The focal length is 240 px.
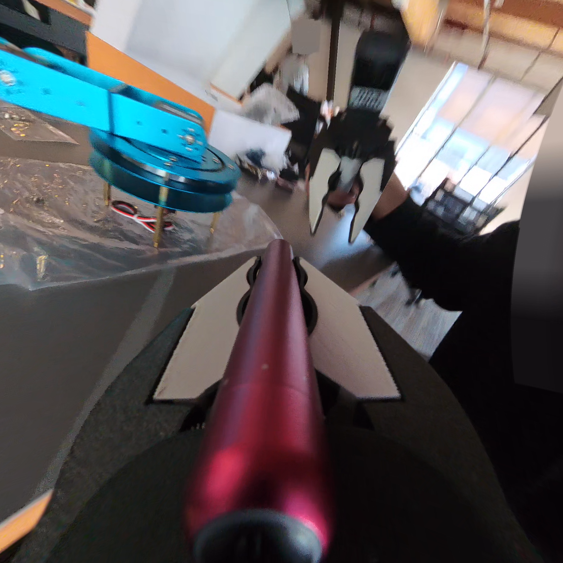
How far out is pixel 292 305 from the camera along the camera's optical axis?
85 millimetres

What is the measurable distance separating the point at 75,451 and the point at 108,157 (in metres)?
0.187

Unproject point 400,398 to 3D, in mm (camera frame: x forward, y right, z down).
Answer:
(63, 32, 31)

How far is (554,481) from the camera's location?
0.175m

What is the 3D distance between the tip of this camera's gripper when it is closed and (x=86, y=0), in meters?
1.651

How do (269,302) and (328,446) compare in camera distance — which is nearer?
(328,446)

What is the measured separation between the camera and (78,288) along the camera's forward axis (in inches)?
6.14

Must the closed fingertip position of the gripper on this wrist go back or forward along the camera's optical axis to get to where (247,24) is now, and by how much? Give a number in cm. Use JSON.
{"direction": "forward", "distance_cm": 42.6}

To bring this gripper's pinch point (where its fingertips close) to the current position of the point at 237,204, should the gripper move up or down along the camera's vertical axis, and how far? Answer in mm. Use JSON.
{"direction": "up", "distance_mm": 102}

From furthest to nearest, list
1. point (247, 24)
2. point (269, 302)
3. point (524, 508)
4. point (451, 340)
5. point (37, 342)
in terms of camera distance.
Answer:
point (247, 24) → point (451, 340) → point (524, 508) → point (37, 342) → point (269, 302)

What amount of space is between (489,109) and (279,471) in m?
6.824

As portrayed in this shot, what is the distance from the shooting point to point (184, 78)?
0.598m

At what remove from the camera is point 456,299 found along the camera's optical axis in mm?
382

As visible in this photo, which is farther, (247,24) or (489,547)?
(247,24)

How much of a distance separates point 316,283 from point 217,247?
175mm

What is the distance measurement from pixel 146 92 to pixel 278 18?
1.941 ft

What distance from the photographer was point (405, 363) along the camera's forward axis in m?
0.072

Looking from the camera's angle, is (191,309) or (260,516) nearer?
(260,516)

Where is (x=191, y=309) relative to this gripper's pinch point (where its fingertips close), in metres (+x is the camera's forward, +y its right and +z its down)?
(-0.060, -0.035, 0.025)

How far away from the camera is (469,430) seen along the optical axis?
5.6 centimetres

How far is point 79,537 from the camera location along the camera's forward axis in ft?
0.126

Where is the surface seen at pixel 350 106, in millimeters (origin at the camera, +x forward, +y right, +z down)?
(280, 82, -208)

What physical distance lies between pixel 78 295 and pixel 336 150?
0.950 ft

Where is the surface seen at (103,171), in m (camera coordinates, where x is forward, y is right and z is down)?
(0.178, -0.134, -0.083)

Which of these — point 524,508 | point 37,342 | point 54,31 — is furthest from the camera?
point 54,31

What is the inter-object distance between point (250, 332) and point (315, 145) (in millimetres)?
279

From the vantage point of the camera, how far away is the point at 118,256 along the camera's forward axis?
18.9 cm
